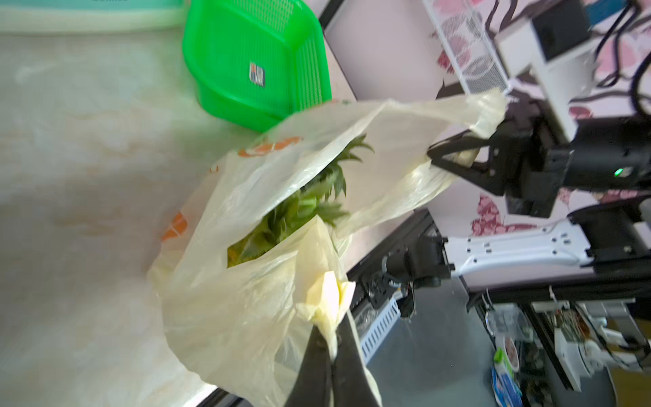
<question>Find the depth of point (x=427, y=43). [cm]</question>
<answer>65.2cm</answer>
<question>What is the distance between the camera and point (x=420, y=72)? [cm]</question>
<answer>68.2cm</answer>
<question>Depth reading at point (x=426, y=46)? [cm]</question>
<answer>65.5cm</answer>
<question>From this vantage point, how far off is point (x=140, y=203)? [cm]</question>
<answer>29.6cm</answer>
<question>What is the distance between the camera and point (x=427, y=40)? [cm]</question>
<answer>65.0cm</answer>
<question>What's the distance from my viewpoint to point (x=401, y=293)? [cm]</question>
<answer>48.5cm</answer>
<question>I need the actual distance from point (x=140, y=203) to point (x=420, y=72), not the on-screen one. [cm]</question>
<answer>73.9cm</answer>
